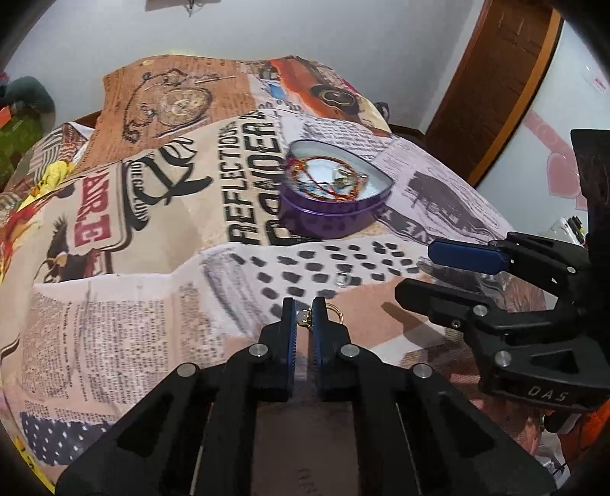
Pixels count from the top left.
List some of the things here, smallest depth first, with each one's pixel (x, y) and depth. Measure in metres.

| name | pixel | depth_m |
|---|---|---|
| purple heart-shaped tin | [302, 214] | 0.161 |
| beaded bracelet | [351, 177] | 0.191 |

